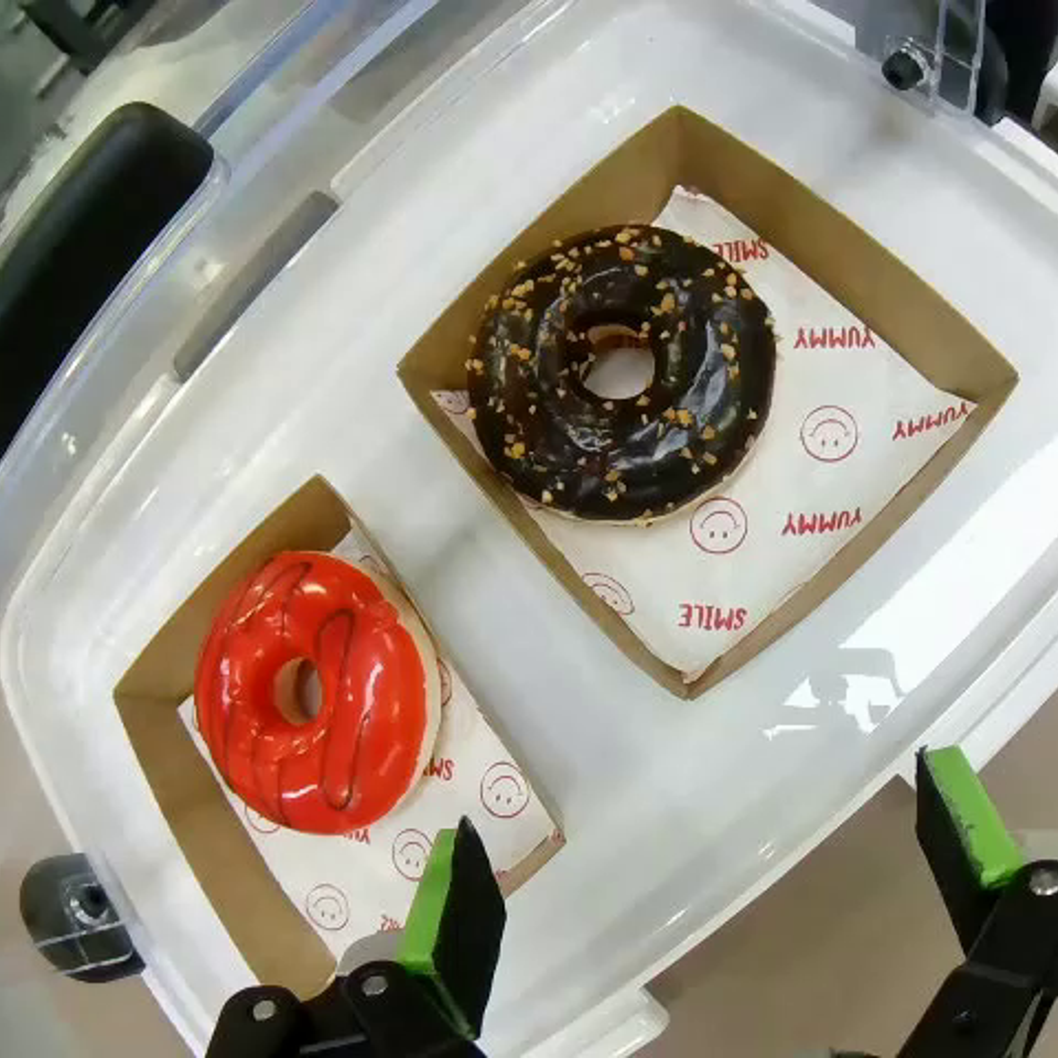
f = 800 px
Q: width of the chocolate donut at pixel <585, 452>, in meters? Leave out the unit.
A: 0.089
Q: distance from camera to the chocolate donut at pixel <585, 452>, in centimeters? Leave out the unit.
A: 22.1
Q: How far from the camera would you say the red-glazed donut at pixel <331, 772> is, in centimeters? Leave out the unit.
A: 20.9
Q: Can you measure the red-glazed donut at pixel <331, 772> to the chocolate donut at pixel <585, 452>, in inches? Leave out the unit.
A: 4.5
